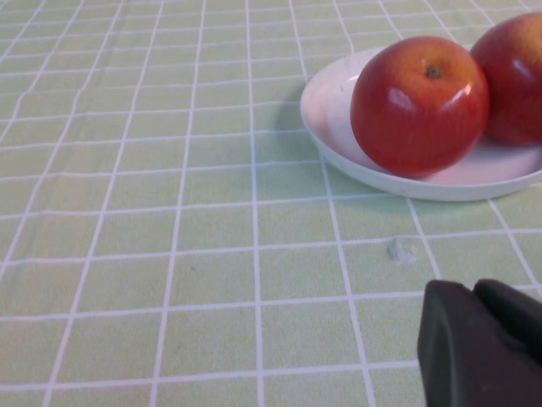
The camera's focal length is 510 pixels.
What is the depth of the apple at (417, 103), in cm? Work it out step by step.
True size: about 7.8 cm
Edges: (382, 50), (456, 161)
Size in the image = sqrt((456 - 382)^2 + (161 - 50)^2) = 133 px
Distance from the camera = focal length * true size / size in the image = 510 * 7.8 / 133 = 29.9 cm
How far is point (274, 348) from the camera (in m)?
0.246
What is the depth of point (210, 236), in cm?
30.5
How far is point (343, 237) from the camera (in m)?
0.298
